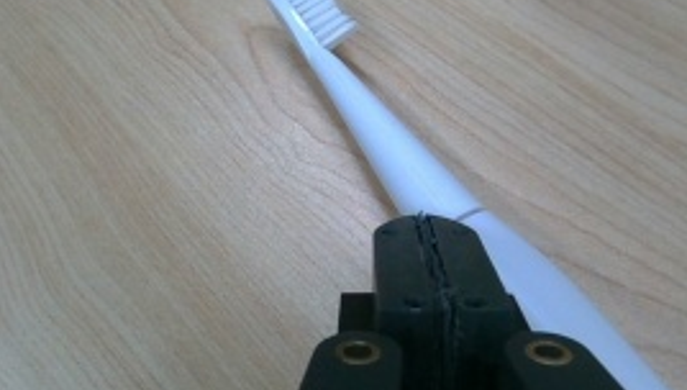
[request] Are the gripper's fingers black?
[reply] Yes, the gripper's fingers are black.
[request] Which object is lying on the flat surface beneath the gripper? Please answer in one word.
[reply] Toothbrush
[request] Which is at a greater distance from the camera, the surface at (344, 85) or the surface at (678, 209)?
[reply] The surface at (344, 85) lies farther out.
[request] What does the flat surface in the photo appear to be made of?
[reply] The surface appears to be made of wood or a wood-grain laminate.
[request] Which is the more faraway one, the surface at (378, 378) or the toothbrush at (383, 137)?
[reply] Farther: the toothbrush at (383, 137)
